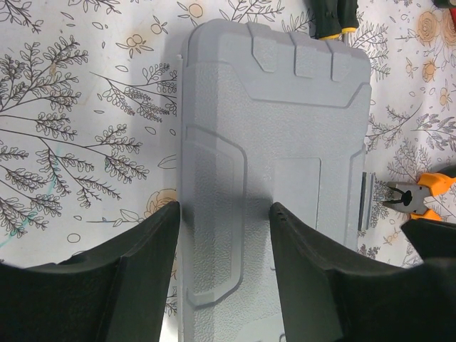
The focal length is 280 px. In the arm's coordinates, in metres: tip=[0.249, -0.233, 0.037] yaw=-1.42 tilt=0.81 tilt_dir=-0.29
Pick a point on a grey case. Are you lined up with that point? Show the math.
Grey case: at (274, 102)
Going straight down, the gripper lands at: (222, 209)
Gap right in the picture ≈ 0.023 m
Gap up in the picture ≈ 0.055 m
Picture right, in the arm's axes = (cos(yaw), sin(yaw)) = (cos(-1.42), sin(-1.42)) = (0.150, -0.989)
Picture up, in the arm's axes = (-sin(yaw), cos(yaw)) = (0.989, 0.150)
Move = gap right * picture right + gap up * picture up = 0.023 * (0.150, -0.989) + 0.055 * (0.989, 0.150) = (0.058, -0.014) m
Target = tip + move = (0.249, -0.233) + (0.058, -0.014) = (0.307, -0.247) m
Distance to move = sqrt(0.058^2 + (-0.014)^2) = 0.060 m
Lined up (within 0.02 m)? 0.060 >= 0.02, so no
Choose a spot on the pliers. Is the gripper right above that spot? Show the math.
Pliers: at (336, 19)
Going straight down, the gripper lands at: (222, 209)
Gap right in the picture ≈ 0.099 m
Gap up in the picture ≈ 0.119 m
Picture right, in the arm's axes = (cos(yaw), sin(yaw)) = (cos(-1.42), sin(-1.42)) = (0.150, -0.989)
Picture up, in the arm's axes = (-sin(yaw), cos(yaw)) = (0.989, 0.150)
Move = gap right * picture right + gap up * picture up = 0.099 * (0.150, -0.989) + 0.119 * (0.989, 0.150) = (0.133, -0.080) m
Target = tip + move = (0.249, -0.233) + (0.133, -0.080) = (0.382, -0.313) m
Distance to move = sqrt(0.133^2 + (-0.080)^2) = 0.155 m
Lined up (within 0.02 m)? 0.155 >= 0.02, so no
